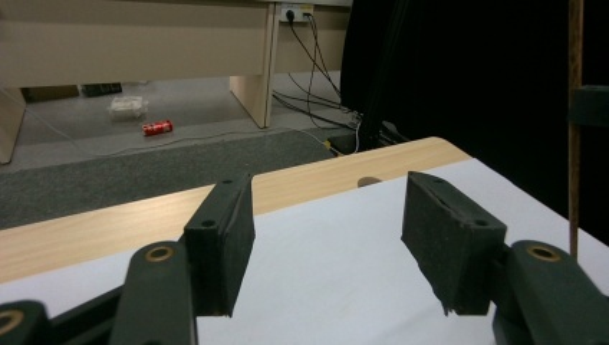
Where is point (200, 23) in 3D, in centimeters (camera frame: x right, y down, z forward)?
(-44.8, -64.8, 134.4)

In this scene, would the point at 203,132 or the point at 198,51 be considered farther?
the point at 203,132

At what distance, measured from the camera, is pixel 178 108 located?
1.911 m

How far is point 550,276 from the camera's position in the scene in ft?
0.192

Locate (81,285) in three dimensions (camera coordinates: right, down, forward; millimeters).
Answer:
(-196, 99, 272)

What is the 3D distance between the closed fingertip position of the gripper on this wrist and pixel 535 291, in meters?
0.068

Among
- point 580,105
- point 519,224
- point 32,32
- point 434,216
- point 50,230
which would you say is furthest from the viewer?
point 32,32

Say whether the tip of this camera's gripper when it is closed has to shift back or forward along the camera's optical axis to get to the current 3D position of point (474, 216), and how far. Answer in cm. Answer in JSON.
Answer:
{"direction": "back", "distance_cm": 3.8}

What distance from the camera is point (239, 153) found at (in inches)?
63.75

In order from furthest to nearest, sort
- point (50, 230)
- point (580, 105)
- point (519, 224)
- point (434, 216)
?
point (519, 224)
point (50, 230)
point (580, 105)
point (434, 216)

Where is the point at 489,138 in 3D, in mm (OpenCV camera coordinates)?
(726, -134, 1211)

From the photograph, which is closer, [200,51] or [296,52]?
[200,51]

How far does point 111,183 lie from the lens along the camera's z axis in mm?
1311

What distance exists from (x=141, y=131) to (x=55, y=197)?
561 millimetres

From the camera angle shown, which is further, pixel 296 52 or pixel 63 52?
pixel 296 52

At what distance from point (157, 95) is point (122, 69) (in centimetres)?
71.0

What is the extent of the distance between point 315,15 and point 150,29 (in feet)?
2.509

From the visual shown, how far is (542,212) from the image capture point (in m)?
0.452

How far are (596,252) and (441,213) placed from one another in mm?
478

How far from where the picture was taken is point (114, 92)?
1.945 metres

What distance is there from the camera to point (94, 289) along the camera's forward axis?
10.68 inches

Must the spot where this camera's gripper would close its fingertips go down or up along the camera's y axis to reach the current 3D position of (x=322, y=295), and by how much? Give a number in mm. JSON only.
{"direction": "down", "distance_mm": 110}

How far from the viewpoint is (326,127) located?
196.3 cm

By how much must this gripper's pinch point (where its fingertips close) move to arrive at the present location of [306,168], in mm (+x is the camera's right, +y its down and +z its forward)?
(-5, -14, 374)

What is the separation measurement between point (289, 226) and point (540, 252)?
1.003ft

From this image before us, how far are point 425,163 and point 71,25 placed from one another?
1330 millimetres

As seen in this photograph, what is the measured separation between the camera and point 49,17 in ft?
3.589
